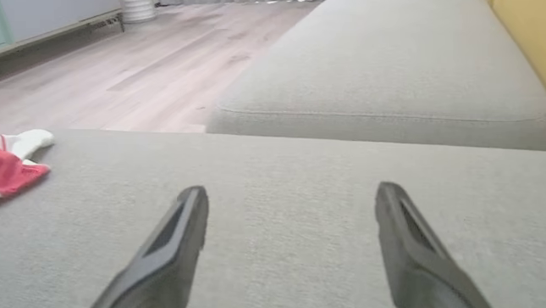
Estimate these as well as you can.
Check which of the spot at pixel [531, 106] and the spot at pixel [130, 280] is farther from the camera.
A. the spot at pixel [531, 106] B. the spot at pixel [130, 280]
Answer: A
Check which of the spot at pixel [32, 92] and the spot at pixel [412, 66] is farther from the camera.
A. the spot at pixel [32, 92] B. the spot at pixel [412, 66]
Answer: A
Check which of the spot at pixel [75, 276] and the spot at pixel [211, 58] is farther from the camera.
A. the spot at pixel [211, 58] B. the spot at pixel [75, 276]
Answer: A
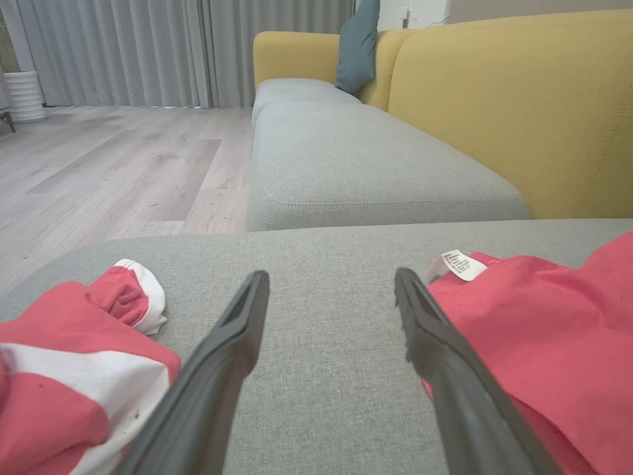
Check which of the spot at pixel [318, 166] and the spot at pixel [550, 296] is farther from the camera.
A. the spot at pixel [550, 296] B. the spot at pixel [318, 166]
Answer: B
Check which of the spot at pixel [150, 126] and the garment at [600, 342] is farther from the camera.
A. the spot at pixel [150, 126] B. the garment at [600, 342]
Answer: A
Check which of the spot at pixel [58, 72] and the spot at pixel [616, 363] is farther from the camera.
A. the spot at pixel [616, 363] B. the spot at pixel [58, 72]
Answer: B
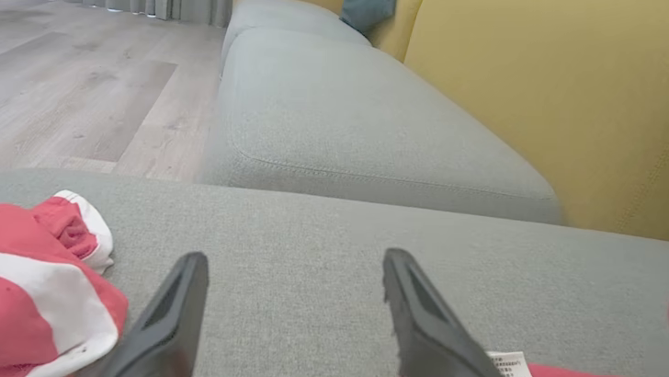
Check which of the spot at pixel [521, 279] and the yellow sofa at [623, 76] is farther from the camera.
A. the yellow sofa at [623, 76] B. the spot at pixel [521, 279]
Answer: A
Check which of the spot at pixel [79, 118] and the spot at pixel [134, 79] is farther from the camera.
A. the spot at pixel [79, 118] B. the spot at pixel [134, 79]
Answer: B
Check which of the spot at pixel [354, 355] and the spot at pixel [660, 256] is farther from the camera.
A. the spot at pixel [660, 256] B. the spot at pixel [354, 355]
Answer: A
